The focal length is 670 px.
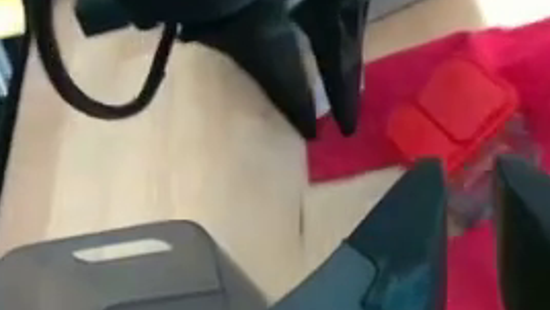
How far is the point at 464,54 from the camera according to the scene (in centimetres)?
39.4

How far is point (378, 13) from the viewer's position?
0.470 m

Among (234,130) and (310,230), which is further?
(234,130)

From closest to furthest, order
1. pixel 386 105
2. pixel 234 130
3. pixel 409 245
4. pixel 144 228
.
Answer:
1. pixel 409 245
2. pixel 144 228
3. pixel 386 105
4. pixel 234 130

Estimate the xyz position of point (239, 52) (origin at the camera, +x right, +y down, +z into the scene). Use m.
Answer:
(-0.015, -0.045, 0.297)

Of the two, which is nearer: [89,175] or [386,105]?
[386,105]

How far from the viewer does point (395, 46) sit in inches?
18.17

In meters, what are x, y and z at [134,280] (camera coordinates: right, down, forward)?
(-0.079, 0.072, 0.424)

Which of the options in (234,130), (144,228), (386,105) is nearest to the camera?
(144,228)

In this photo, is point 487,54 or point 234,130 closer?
point 487,54

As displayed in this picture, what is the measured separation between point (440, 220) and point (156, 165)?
0.425 metres

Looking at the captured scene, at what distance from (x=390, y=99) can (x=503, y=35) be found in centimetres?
8.2

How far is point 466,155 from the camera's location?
0.308 meters

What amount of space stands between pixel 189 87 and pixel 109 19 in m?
0.217

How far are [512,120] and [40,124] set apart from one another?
0.391 metres

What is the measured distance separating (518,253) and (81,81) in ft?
1.730

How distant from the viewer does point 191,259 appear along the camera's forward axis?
385 millimetres

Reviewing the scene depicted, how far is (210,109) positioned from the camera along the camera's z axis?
1.653 feet

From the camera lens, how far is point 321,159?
0.438m

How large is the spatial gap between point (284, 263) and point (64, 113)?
0.798 feet

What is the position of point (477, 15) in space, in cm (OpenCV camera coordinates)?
(14.1, -9.7, 44.5)

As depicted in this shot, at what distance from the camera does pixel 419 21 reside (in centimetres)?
46.2

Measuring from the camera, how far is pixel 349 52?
289mm
